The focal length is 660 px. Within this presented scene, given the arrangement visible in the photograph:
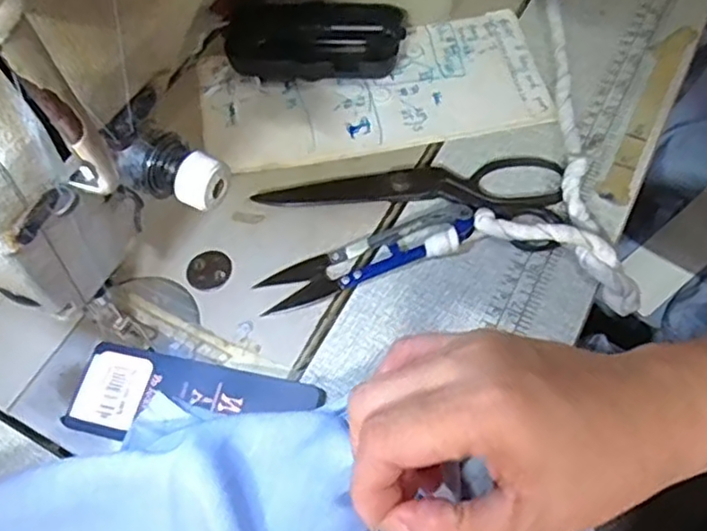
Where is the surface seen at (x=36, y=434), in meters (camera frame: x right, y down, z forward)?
(-0.154, 0.082, 0.317)

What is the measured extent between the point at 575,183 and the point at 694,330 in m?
0.257

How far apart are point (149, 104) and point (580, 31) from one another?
0.318 metres

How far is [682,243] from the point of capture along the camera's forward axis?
53.5cm

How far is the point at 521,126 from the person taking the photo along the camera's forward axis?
396 mm

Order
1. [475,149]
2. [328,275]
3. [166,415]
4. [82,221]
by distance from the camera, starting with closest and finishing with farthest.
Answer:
[82,221], [166,415], [328,275], [475,149]

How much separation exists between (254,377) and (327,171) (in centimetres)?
13.1

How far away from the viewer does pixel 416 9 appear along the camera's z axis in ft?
1.438

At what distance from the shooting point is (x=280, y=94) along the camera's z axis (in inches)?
16.48

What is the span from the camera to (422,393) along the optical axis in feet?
0.695

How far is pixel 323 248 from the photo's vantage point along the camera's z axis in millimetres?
360

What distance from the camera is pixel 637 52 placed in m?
0.422

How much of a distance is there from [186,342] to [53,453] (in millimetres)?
80

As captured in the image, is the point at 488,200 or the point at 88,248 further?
the point at 488,200

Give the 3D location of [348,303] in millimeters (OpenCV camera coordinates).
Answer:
(-3, 20, 343)

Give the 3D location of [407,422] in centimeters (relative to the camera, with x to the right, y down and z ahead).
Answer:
(1.7, 4.9, 20.6)

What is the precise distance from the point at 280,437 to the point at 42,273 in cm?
11.9

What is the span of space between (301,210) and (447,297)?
0.321ft

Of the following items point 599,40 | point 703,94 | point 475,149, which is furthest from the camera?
point 703,94

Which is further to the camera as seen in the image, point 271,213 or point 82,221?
point 271,213

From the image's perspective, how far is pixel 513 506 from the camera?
0.681 ft

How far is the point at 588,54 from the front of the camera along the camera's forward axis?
0.424 m

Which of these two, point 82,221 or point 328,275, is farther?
point 328,275
